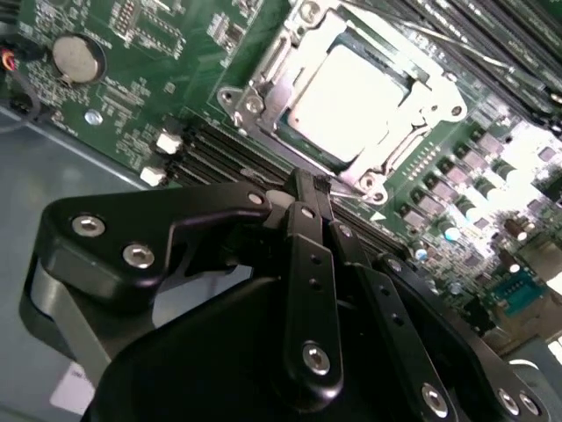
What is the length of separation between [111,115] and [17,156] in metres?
0.056

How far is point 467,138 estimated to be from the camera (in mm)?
171

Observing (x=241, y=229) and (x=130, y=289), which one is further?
(x=241, y=229)

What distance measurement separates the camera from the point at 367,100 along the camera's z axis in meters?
0.157

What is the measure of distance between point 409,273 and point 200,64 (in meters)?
0.128

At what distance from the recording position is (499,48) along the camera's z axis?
14.9cm

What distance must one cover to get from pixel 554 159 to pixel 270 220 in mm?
157

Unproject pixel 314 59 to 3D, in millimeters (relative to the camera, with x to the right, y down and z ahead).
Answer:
(15, -65, 150)

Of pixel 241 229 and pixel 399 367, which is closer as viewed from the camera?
pixel 399 367

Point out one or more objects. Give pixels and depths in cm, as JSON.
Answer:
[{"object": "thin metal rod", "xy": [490, 60], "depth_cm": 15.1}, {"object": "silvery cpu cover", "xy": [275, 64], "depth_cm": 15.3}, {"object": "coin battery", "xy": [77, 57], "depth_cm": 15.6}]

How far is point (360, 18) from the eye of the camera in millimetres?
146

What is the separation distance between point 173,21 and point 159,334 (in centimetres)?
14.0

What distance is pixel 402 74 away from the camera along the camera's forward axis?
0.509ft

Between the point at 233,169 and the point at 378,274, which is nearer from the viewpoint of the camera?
the point at 378,274

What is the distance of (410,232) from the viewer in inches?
7.85

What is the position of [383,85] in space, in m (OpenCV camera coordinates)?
(0.046, -0.055, 0.154)

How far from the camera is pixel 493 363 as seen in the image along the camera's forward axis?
8.7 cm

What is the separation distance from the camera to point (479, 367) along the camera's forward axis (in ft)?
0.275
